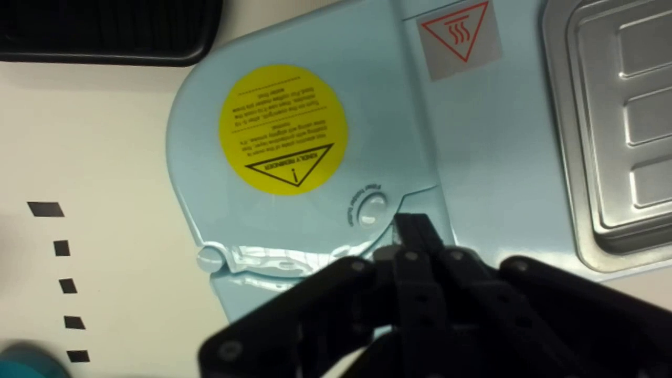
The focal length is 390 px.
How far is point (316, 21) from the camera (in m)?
0.176
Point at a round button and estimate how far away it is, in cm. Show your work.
Location: (374, 203)
Endpoints: (359, 222), (385, 197)
Span in pixels = sqrt((385 - 359)^2 + (222 - 197)^2) = 36 px
Real span ≈ 1.9 cm
Depth = focal length * real span / span in pixels = 390 * 1.9 / 36 = 20.6 cm
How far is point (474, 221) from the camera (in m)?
0.204
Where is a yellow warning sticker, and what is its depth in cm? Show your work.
Location: (283, 125)
Endpoints: (283, 65), (283, 195)
Span in pixels = 195 - 65 = 130 px
Real span ≈ 6.4 cm
Depth = focal length * real span / span in pixels = 390 * 6.4 / 130 = 19.2 cm
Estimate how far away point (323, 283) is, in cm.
11.1
